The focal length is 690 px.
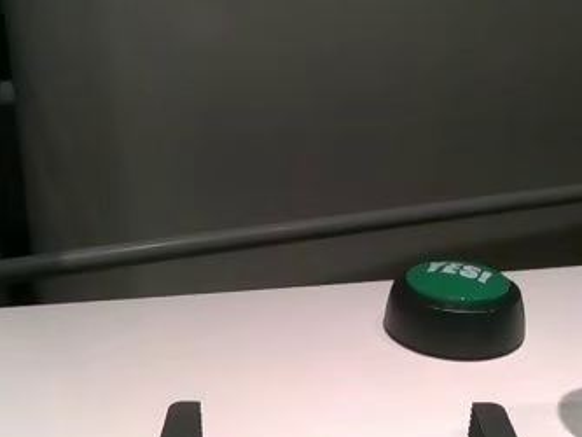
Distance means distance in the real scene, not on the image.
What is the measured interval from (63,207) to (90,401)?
0.52 m

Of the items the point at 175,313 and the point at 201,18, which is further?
the point at 201,18

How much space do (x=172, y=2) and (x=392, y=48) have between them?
29.1 cm

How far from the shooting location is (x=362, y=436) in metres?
0.32

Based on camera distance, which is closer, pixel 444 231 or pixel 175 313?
pixel 175 313

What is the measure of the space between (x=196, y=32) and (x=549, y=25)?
50.3 centimetres

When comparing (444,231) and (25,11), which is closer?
(25,11)

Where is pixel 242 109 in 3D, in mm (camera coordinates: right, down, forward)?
(-61, -137, 865)

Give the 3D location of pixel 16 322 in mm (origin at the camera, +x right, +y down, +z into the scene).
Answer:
(-174, 66, 435)

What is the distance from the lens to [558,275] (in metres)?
0.52

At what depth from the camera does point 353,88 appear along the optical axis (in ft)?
2.97

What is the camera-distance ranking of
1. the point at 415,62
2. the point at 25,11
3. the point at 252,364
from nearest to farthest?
the point at 252,364, the point at 25,11, the point at 415,62

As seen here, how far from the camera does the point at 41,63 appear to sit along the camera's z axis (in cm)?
77.8

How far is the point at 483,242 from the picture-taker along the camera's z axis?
1014mm

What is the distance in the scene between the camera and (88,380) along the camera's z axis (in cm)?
37.1

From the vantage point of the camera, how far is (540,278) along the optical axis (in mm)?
507

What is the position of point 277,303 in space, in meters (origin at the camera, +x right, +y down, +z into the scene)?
(-0.009, 0.057, 0.463)

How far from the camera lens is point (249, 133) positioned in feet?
2.88

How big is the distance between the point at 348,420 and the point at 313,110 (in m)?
0.61

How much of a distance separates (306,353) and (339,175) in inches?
21.98

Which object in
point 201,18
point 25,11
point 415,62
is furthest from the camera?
point 415,62

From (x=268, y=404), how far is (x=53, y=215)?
567mm

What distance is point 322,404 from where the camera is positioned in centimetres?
34.8
